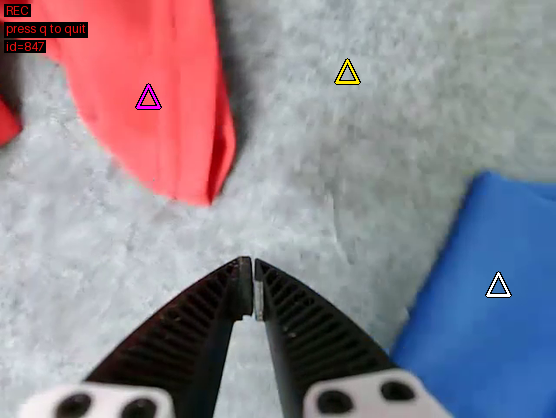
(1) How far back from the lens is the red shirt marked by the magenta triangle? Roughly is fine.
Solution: ~11 centimeters
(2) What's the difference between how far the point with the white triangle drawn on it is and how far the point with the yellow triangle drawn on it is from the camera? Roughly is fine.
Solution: ~3 centimeters
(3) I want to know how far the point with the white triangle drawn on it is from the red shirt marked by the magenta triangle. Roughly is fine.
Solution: ~15 centimeters
